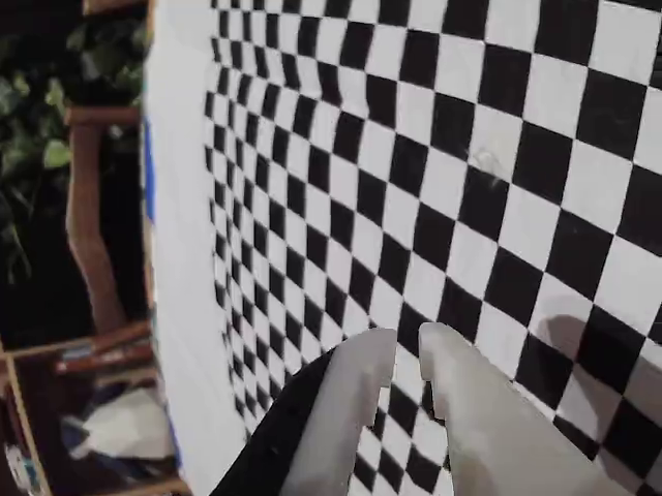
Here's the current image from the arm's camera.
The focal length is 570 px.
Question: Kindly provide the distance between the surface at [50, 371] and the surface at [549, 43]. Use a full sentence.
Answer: The surface at [50, 371] and the surface at [549, 43] are 138.2 cm apart.

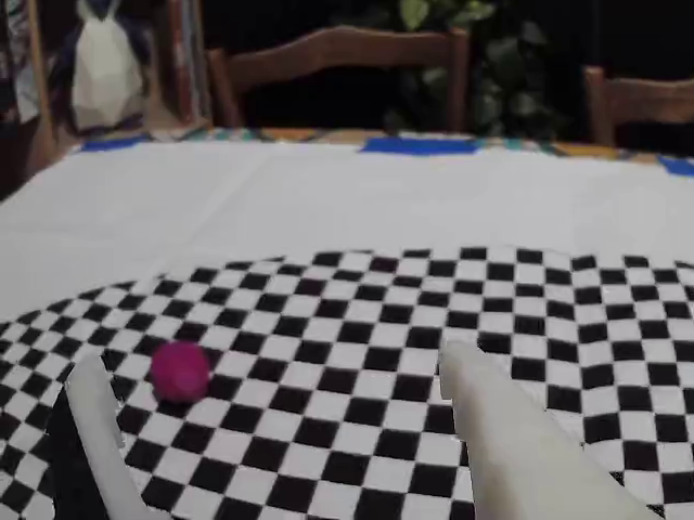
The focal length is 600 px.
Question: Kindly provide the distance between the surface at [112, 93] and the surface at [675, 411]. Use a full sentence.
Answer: The surface at [112, 93] and the surface at [675, 411] are 127.9 cm apart.

